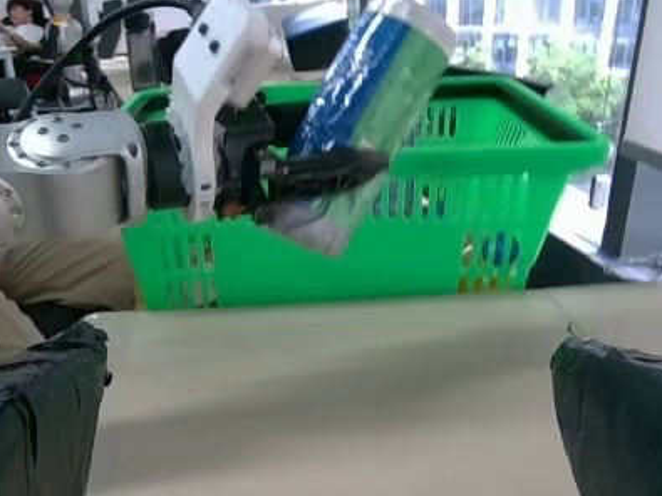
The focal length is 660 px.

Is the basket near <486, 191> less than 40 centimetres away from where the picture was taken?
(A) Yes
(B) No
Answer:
B
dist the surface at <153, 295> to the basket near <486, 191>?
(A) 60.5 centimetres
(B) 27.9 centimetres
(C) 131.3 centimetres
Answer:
B
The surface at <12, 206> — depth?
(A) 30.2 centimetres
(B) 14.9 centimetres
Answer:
A
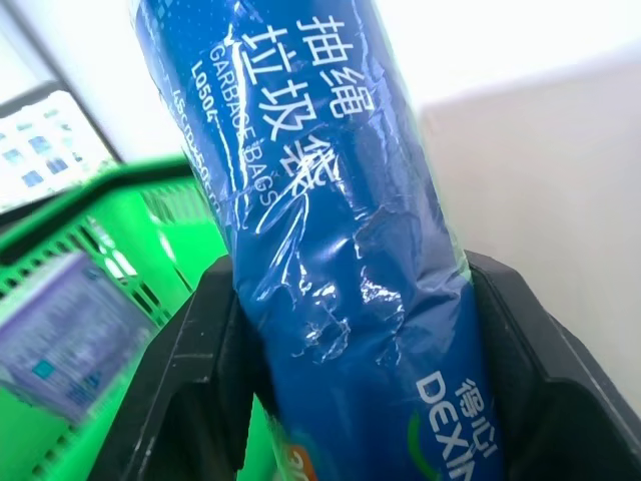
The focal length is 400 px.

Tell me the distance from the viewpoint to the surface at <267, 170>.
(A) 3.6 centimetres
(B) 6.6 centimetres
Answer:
B
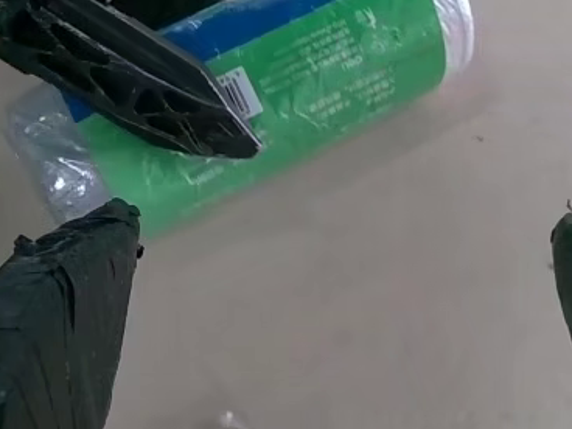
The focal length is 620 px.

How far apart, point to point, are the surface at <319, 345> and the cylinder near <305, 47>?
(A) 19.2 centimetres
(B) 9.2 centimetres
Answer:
B
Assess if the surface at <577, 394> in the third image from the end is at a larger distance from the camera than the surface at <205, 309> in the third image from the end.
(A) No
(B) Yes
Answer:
A
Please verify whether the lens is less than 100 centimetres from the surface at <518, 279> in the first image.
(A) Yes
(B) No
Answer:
A
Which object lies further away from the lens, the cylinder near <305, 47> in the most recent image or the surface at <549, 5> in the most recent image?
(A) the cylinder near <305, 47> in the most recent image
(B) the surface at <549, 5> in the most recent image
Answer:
B
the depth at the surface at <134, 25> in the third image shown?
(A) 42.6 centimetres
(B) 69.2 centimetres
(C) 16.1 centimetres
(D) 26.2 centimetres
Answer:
C
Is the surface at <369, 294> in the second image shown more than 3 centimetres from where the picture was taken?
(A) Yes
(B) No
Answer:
A
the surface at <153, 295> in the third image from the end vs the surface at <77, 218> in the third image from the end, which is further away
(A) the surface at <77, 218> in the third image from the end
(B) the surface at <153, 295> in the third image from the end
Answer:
B
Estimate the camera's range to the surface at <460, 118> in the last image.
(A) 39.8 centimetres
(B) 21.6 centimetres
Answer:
B
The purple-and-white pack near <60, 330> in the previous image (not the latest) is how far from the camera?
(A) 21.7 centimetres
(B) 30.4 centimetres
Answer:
B
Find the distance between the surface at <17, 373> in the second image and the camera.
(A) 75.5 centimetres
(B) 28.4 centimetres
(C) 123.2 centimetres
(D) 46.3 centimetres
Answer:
B
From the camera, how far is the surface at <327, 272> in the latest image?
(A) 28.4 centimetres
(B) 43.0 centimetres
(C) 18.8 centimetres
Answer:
C
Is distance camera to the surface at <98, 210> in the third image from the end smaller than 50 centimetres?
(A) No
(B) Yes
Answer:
B
